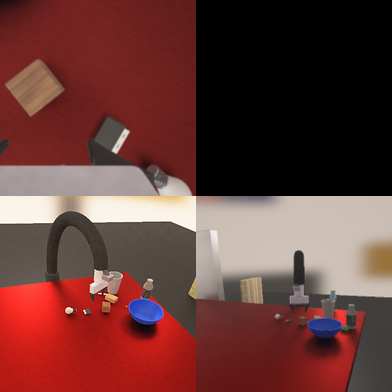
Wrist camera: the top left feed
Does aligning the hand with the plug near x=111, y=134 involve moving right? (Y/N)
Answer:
Y
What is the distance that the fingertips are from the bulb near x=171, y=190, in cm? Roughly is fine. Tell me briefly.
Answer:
The bulb near x=171, y=190 lies roughly 14 cm from the fingertips.
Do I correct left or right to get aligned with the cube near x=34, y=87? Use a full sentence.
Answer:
The side of the gripper that the cube near x=34, y=87 is on is the left.
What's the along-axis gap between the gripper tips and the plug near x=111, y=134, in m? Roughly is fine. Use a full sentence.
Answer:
Depth-wise, along the approach, the plug near x=111, y=134 lies in front of the fingers by 0.05 m.
